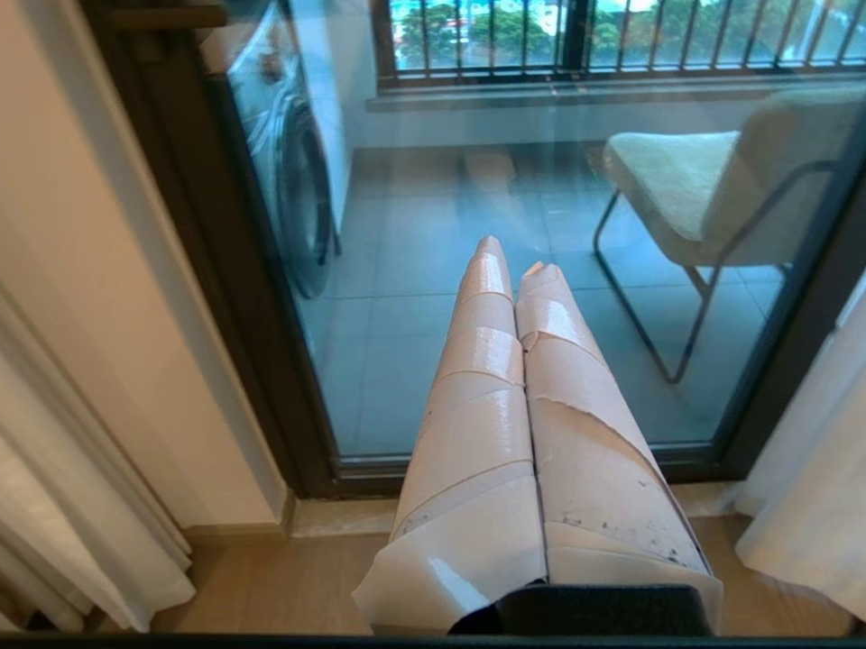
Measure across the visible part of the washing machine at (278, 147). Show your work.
True size ≈ 9.9 cm
Edges: (250, 154), (320, 137)
Apparent size = √((320 - 250)² + (154 - 137)²) = 72 px
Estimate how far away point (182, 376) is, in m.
0.917
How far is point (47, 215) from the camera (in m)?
0.697
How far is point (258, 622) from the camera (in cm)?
120.1
